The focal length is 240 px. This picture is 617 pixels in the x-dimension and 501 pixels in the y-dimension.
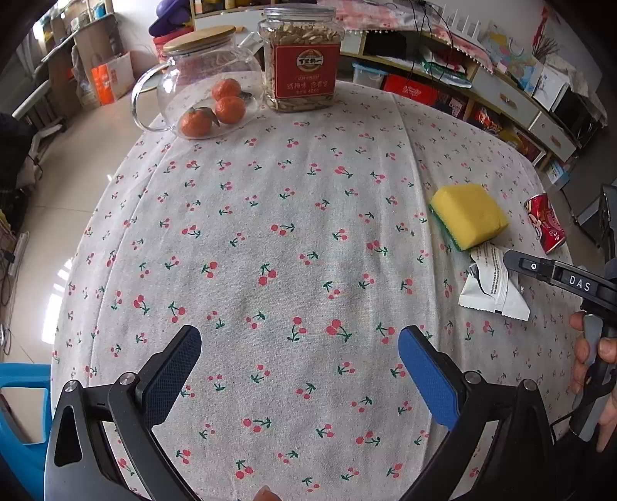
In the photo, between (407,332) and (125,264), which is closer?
(407,332)

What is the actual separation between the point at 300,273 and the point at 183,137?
22.1cm

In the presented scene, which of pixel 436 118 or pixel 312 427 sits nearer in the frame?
pixel 312 427

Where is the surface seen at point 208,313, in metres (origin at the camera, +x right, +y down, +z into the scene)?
(-0.067, 0.038, 0.159)

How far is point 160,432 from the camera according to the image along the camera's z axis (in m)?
0.117

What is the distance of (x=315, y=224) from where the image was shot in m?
0.194

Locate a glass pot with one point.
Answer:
(204,81)

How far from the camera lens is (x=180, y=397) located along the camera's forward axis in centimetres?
13.2

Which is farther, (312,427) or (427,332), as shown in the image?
(427,332)

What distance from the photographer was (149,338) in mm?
147

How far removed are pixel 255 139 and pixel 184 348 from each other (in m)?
0.225

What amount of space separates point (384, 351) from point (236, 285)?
0.386 feet

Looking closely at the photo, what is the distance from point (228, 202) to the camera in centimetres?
19.9

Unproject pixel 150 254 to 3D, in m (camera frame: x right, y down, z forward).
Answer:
(-0.131, -0.005, 0.175)

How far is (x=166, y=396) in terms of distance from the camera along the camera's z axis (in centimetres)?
6.7

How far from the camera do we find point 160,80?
0.578ft

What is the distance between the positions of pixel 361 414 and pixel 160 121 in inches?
16.89

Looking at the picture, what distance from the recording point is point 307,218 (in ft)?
0.642

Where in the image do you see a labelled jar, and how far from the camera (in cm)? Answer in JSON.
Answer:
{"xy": [303, 58], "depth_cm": 19.3}
